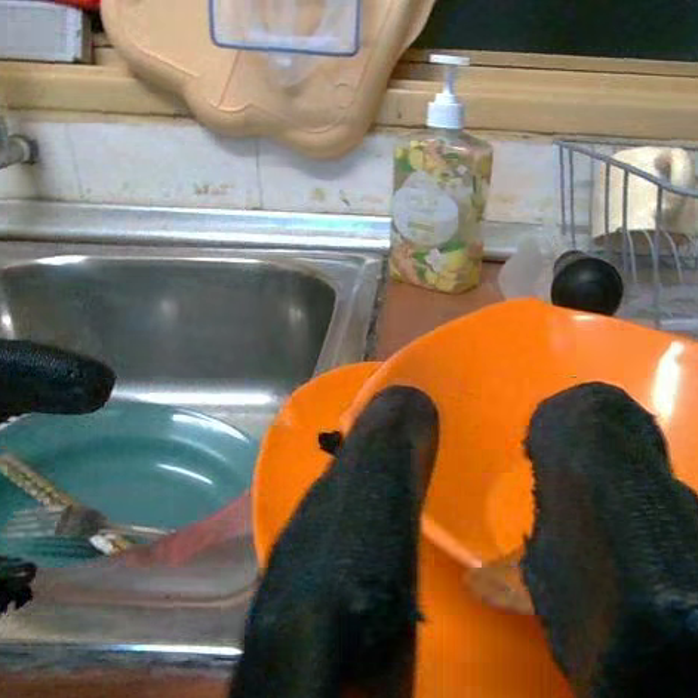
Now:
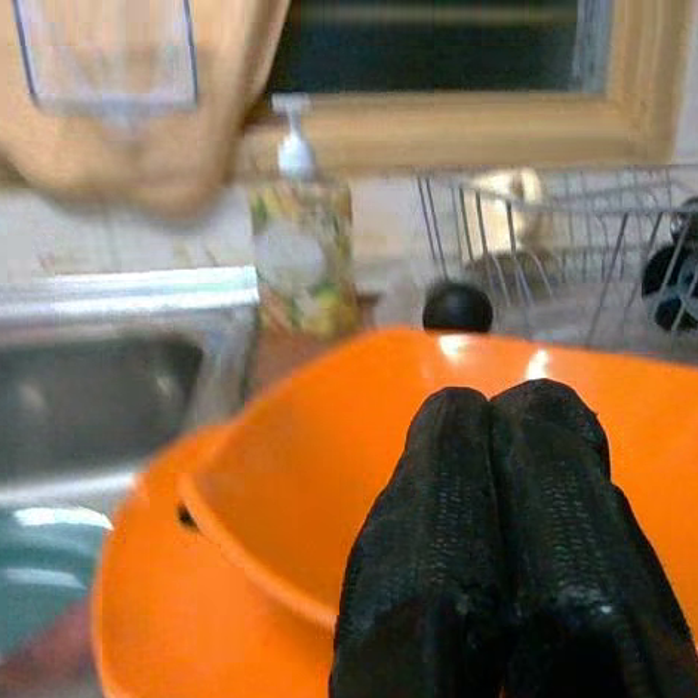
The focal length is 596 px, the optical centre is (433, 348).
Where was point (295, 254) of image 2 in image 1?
[431, 210]
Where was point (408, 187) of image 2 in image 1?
[549, 153]
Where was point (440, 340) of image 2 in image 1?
[574, 318]
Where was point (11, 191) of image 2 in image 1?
[177, 122]
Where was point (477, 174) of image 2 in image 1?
[622, 146]
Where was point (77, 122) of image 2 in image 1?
[245, 60]
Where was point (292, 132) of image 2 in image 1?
[445, 88]
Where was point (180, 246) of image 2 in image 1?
[320, 189]
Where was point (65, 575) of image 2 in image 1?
[203, 476]
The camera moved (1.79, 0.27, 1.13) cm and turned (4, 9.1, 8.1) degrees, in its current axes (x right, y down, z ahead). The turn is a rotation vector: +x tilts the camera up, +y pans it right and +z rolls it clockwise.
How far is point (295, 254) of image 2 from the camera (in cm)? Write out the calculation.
In image 1: (431, 210)
Lens distortion: small
Without the rotation = (431, 210) rotated by (-4, -9.1, -8.1) degrees = (320, 260)
Disparity in x = 320 − 295 = 25 px
Pixels from centre = 320 − 433 = -113 px
Depth = (focal length × move right − pixels from centre × move ahead) / disparity = (596 × 1.79 − (-113) × 1.13) / 25 = (1066.84 − (-127.69)) / 25 = 1194.53 / 25 = 47.8 cm
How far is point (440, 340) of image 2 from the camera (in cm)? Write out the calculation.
In image 1: (574, 318)
Lens distortion: small
Without the rotation = (574, 318) rotated by (-4, -9.1, -8.1) degrees = (474, 347)
Disparity in x = 474 − 440 = 34 px
Pixels from centre = 474 − 433 = 41 px
Depth = (focal length × move right − pixels from centre × move ahead) / disparity = (596 × 1.79 − 41 × 1.13) / 34 = (1066.84 − 46.33) / 34 = 1020.51 / 34 = 30.0 cm
